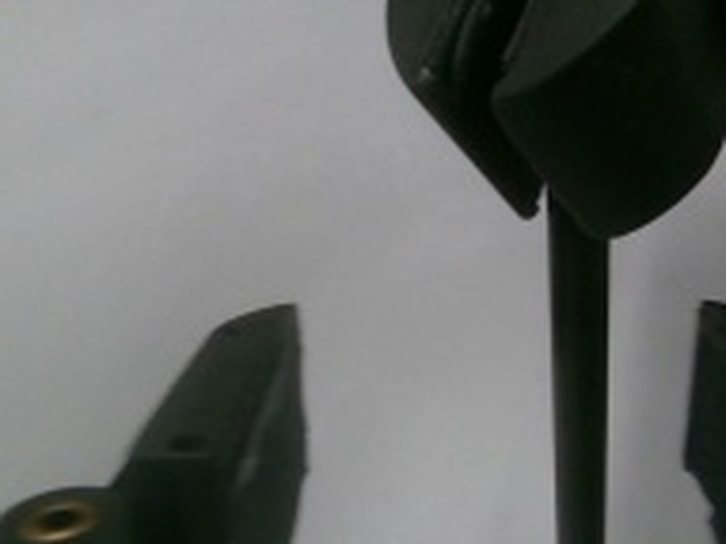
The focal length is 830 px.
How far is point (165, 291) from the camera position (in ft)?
0.887

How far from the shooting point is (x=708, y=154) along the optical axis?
0.226ft

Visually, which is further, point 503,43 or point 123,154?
point 123,154

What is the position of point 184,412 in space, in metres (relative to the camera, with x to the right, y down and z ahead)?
(-0.017, 0.014, 0.080)

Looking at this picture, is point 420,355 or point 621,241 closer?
point 420,355

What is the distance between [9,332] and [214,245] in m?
0.073

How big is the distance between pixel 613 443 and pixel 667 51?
18.6cm

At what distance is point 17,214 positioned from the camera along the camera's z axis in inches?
11.77

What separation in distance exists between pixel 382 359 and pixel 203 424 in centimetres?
17.5

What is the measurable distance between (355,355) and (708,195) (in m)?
0.181

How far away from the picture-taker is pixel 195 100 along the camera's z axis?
14.93 inches

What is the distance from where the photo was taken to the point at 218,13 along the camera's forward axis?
46.2 centimetres

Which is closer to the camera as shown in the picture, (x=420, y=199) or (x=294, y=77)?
(x=420, y=199)

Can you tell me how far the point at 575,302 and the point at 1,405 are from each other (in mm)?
190

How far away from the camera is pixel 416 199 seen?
323mm

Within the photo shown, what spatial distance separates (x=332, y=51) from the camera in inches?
17.02

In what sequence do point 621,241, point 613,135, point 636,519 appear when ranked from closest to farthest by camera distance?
point 613,135
point 636,519
point 621,241

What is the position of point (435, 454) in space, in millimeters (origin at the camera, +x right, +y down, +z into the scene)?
(20, 49, 221)

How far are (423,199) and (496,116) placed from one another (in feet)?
0.859

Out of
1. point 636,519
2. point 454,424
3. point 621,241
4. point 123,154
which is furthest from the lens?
point 123,154

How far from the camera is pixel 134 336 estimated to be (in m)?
0.252

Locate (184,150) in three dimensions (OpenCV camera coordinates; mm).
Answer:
(-72, -49, 344)

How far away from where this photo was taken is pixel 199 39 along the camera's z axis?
1.419ft
